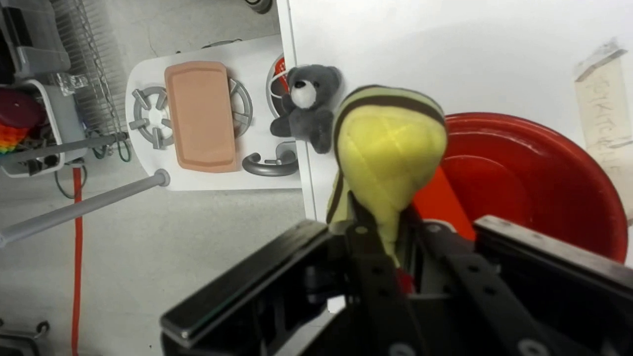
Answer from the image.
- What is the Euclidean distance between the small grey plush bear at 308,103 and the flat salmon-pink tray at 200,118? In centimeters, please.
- It's about 54.3 cm.
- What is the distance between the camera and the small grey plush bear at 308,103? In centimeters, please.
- The depth is 25.2 cm.
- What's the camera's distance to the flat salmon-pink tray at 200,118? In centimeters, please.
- It's roughly 73.9 cm from the lens.
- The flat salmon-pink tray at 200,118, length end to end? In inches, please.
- It's 8.7 in long.
